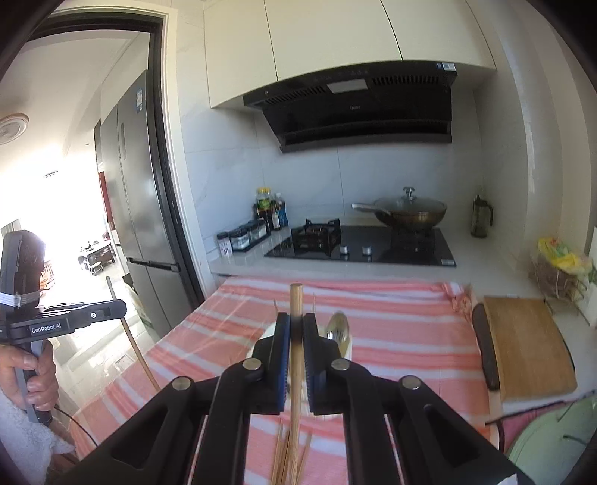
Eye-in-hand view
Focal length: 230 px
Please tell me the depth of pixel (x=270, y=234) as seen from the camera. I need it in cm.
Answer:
127.0
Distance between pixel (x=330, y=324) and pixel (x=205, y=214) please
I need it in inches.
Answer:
31.8
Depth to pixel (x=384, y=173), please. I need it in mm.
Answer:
1069
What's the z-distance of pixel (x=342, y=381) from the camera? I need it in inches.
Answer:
2.6
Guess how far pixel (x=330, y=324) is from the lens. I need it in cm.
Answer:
39.0
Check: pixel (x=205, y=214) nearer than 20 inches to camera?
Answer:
no
